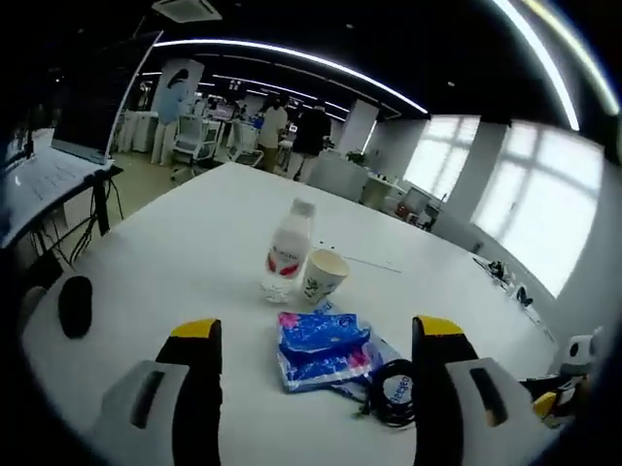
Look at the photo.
How much is the distance from the surface at (x=194, y=216) to the white table at (x=175, y=262) (cm)? No need to be exact. Reply in plain English. -> Roughly 18 centimetres.
How far away does the white table at (x=175, y=262) sit from the point where this was shot (cm)? No need to be exact. Reply in plain English. -> Its depth is about 30 centimetres.
Tell me the distance from the viewpoint to the surface at (x=356, y=358). Use cm. No need to be exact. Reply in plain English. -> Somewhere near 25 centimetres.
How far does the camera sit from the surface at (x=410, y=116) (cm)? No need to be exact. Reply in plain English. -> It's roughly 439 centimetres from the lens.
